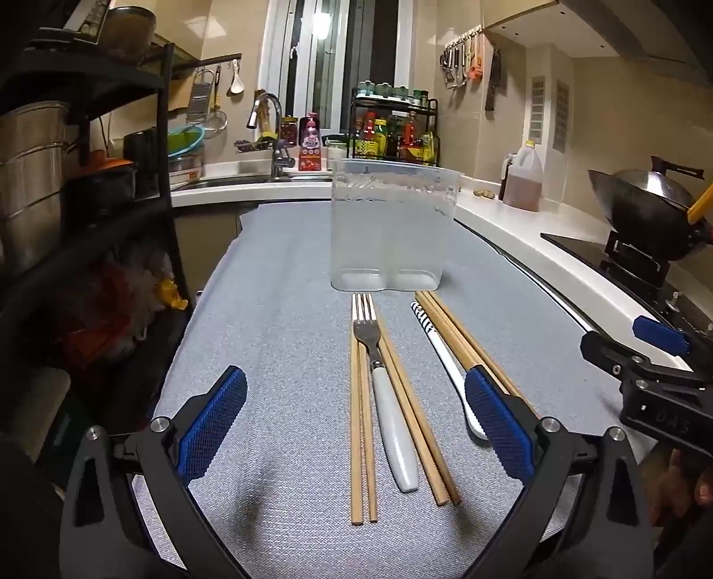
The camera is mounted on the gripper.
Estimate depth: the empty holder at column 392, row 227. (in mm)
309
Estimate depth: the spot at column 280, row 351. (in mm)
231
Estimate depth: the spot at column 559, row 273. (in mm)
330
